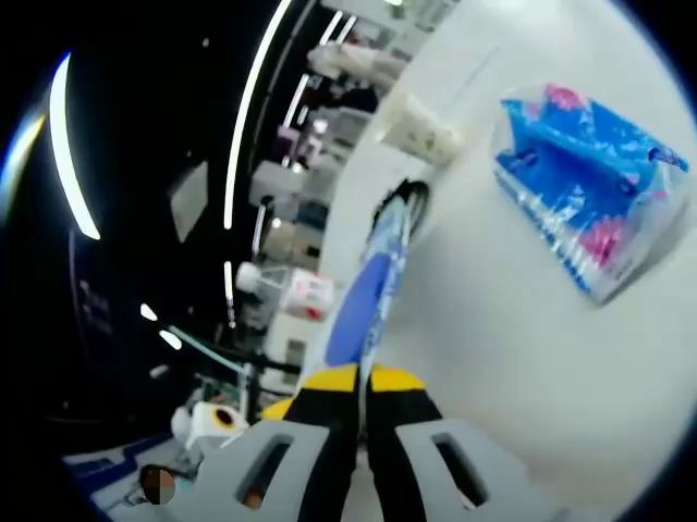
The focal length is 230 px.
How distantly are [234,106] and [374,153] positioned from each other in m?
4.037

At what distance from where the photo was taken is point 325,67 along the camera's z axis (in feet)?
5.786

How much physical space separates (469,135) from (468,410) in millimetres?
263

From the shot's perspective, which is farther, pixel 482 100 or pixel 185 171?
pixel 185 171

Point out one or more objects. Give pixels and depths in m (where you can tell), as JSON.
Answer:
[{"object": "blue tissue pack", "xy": [583, 201]}, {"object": "paper cup", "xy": [425, 131], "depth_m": 0.204}, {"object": "bottle", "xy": [303, 294], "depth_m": 0.254}]

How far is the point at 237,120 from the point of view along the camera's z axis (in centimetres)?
310.5

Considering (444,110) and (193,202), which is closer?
(444,110)

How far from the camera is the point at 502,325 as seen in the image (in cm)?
12.5

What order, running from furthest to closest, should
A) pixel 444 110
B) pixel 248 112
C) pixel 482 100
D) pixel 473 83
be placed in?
pixel 248 112, pixel 444 110, pixel 473 83, pixel 482 100

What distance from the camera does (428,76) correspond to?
0.381m

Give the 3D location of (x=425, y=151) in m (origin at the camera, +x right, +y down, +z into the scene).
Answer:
(0.071, -0.123, 0.225)

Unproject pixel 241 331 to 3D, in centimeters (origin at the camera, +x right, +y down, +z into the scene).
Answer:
(-276.7, 156.7, 471.3)

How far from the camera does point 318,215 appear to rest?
3443 mm

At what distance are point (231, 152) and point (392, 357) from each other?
4.724 metres

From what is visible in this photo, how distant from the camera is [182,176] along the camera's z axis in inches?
87.66

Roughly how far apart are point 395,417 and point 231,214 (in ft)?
18.691

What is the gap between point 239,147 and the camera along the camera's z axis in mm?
3646

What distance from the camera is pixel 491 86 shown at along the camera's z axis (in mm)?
181
